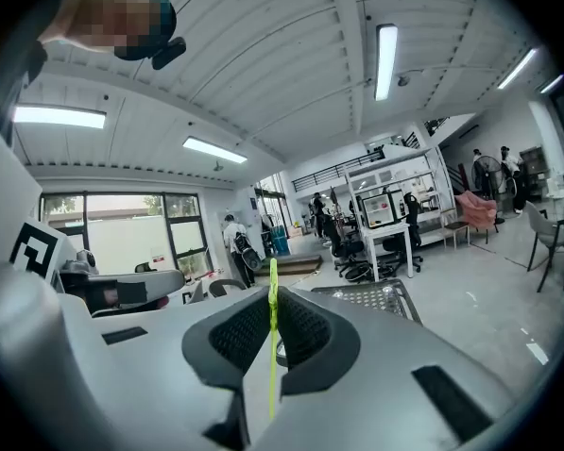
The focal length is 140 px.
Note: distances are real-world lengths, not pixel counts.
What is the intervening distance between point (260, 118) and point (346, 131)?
6.857ft

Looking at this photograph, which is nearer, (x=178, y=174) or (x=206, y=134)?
(x=206, y=134)

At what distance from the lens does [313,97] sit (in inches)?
64.38

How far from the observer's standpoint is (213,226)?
10.513 ft

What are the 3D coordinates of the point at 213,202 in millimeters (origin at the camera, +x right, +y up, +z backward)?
(-1831, 617, -3574)

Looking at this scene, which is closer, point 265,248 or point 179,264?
point 179,264

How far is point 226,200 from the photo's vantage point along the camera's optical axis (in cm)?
397.9

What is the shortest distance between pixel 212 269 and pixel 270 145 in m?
3.336

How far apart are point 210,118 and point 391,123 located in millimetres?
3537

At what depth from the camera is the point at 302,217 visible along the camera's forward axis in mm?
6611

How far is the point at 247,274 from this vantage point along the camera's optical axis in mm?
2926

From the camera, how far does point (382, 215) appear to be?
1918mm

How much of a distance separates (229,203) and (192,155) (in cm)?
198.0

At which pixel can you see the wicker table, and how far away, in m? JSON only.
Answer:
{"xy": [376, 297], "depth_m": 0.689}

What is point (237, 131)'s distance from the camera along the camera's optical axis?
6.338ft

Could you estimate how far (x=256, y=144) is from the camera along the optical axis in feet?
7.901

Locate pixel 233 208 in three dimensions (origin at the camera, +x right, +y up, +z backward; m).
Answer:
(-1.471, 0.501, -4.191)

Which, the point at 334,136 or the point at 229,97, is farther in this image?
the point at 334,136

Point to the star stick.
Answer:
(273,329)
